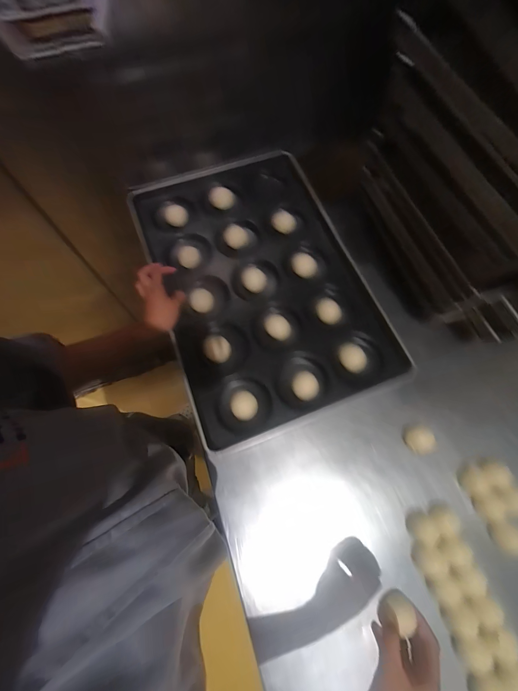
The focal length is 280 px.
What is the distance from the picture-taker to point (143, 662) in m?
0.185

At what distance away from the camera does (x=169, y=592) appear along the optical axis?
0.685ft

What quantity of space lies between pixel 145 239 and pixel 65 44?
367 mm

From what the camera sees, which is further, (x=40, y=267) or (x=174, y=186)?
(x=40, y=267)

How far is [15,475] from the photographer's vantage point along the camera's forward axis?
7.32 inches

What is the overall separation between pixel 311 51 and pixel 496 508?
3.323ft

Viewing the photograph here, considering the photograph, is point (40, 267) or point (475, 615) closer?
point (475, 615)

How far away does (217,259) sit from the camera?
60.4 centimetres

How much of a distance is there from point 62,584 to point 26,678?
0.118 feet

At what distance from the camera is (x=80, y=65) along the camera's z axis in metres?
0.441

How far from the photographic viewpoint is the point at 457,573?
1.502 ft

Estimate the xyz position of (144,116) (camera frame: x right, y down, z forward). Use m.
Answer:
(-0.240, -0.481, 0.599)

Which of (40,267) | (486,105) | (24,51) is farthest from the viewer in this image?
(40,267)

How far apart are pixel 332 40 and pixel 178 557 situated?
38.74 inches

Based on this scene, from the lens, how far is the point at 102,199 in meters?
0.622

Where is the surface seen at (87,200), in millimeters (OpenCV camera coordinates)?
(-374, -316, 620)

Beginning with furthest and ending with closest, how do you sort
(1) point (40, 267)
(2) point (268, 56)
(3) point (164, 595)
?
1. (1) point (40, 267)
2. (2) point (268, 56)
3. (3) point (164, 595)

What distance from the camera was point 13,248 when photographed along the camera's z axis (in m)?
0.680

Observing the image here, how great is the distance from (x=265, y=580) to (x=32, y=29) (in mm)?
875

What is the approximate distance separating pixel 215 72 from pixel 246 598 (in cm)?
101.3

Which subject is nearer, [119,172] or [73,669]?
[73,669]

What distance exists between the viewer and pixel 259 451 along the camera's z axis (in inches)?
21.38

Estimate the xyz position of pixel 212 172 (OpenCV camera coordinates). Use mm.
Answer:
(-106, -398, 656)
